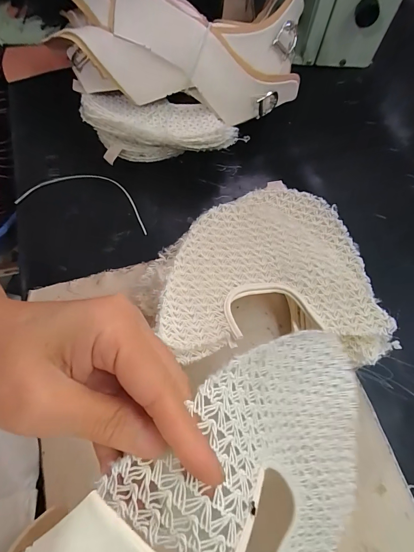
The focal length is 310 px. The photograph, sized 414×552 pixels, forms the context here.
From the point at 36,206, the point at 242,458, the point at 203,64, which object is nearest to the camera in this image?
the point at 242,458

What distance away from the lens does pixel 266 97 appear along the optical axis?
37.2 cm

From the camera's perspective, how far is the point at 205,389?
14.1 centimetres

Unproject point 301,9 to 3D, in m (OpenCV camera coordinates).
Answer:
(0.113, -0.320, 0.369)

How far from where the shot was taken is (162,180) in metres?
0.409

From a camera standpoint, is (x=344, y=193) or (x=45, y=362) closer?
(x=45, y=362)

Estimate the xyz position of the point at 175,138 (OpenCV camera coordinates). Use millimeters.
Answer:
(-37, -161, 357)

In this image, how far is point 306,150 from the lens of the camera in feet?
1.448

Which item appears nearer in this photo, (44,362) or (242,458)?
(44,362)

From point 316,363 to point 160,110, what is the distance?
34.2 cm

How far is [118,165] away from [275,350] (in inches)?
12.84

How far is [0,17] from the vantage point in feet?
1.683

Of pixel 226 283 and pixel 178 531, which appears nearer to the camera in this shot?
pixel 178 531

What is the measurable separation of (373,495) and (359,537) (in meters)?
0.034

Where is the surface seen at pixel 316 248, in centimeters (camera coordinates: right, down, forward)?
(10.9, -2.8, 30.5)

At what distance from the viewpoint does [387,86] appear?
459 mm

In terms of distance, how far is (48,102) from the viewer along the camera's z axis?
0.453 metres

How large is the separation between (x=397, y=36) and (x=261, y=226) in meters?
0.415

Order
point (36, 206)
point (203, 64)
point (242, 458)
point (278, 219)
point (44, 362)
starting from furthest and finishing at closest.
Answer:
1. point (36, 206)
2. point (203, 64)
3. point (278, 219)
4. point (242, 458)
5. point (44, 362)

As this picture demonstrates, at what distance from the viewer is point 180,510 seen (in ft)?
0.414

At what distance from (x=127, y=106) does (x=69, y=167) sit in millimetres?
110

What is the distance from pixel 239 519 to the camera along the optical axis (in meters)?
0.131

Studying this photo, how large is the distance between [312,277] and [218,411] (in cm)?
18.9
